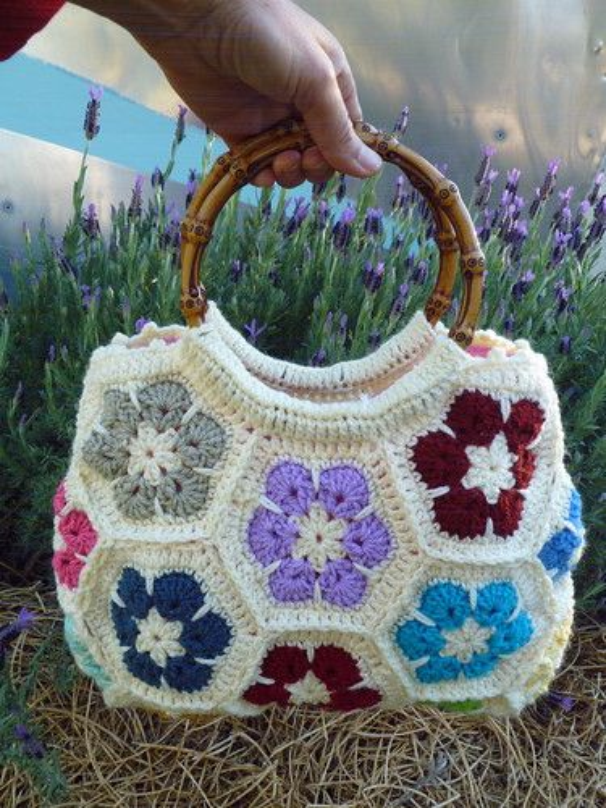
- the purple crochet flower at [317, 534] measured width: 8.5 centimeters
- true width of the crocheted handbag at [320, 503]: 28.4 centimeters
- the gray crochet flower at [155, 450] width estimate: 7.9 centimeters
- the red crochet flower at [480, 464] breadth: 7.9 centimeters
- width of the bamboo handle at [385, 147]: 16.5 centimeters
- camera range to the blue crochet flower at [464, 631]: 89.1 centimeters
